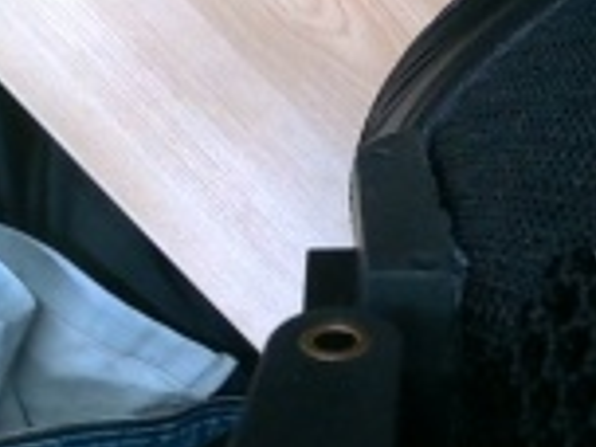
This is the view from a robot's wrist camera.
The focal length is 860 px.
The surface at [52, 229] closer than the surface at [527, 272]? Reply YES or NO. NO
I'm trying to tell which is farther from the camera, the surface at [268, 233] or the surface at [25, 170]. the surface at [25, 170]
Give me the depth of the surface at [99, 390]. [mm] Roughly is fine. 427 millimeters
